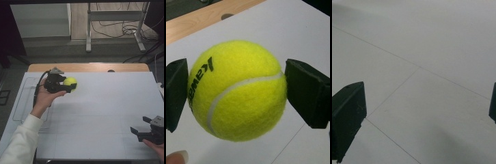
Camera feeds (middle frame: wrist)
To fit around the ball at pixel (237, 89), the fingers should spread 5.4 cm.
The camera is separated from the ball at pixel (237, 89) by 6.6 cm.
